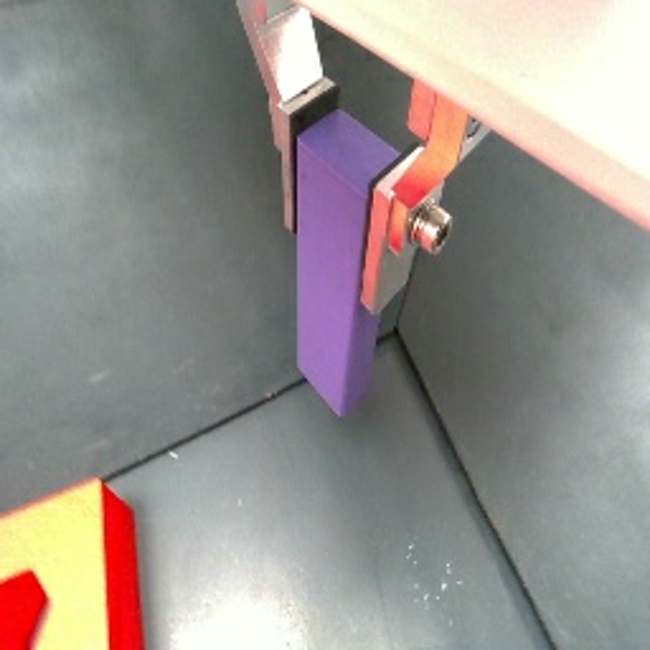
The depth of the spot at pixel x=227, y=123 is 10 inches.
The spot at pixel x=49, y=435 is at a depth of 10 inches.
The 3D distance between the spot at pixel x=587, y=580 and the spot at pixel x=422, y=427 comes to 4 inches.
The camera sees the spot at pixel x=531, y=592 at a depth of 9 inches.
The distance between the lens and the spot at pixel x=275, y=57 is 5 inches.
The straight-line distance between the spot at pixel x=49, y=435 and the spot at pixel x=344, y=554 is 8 inches.
